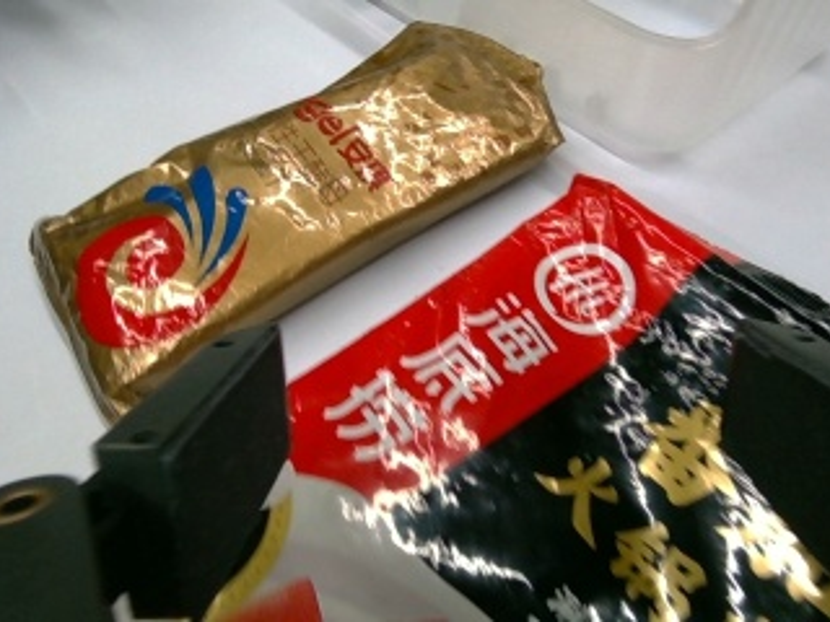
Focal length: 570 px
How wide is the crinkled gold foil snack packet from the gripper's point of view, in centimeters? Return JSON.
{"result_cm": 6.2}

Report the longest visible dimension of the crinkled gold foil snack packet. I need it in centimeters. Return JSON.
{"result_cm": 17.7}

